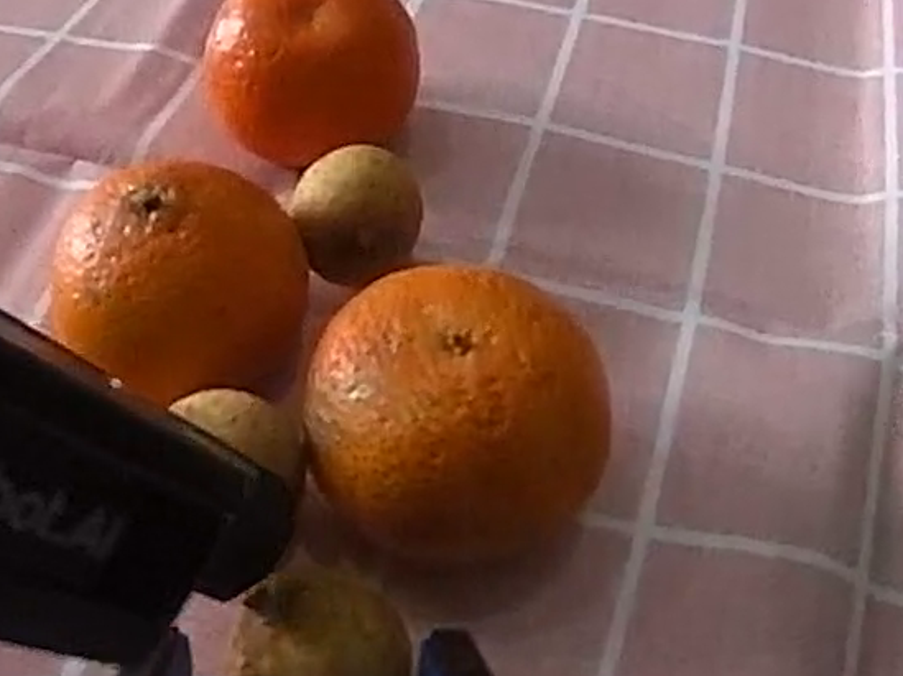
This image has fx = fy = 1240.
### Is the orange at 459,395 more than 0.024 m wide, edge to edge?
yes

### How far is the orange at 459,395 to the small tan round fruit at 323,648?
approx. 0.039 m

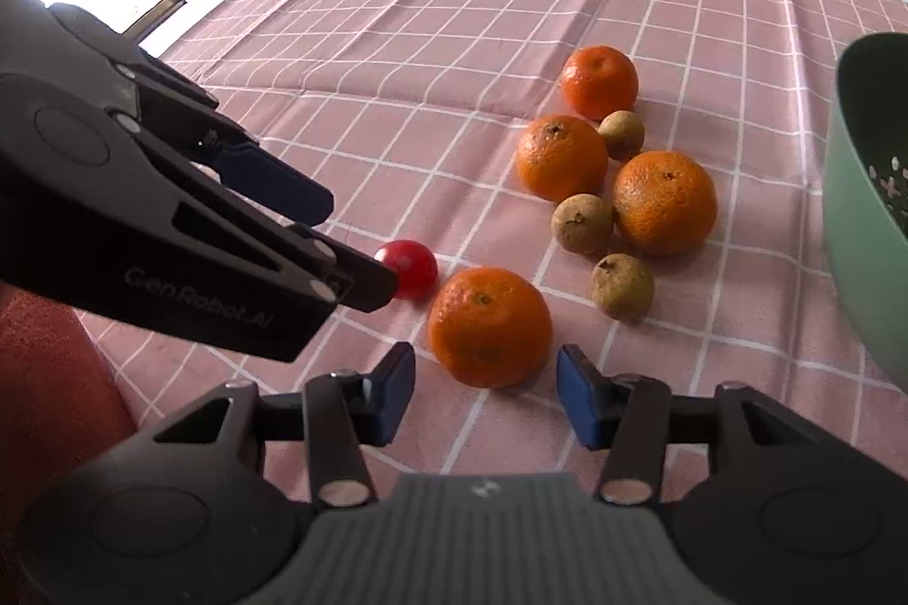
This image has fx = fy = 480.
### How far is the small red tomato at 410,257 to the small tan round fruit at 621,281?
approx. 0.087 m

